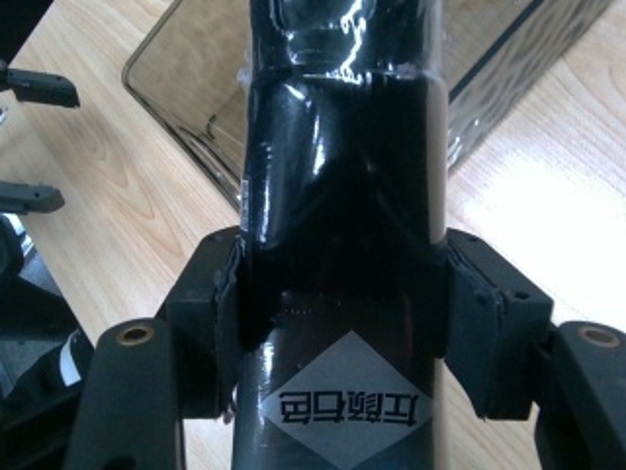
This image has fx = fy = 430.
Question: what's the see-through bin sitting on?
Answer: a light wood-look tabletop

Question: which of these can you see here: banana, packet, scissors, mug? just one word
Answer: packet

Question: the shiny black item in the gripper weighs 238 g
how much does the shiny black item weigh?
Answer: 238 g

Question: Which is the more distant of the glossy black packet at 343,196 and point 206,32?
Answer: Point 206,32.

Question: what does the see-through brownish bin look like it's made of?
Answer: it looks like it's made of clear tinted plastic.

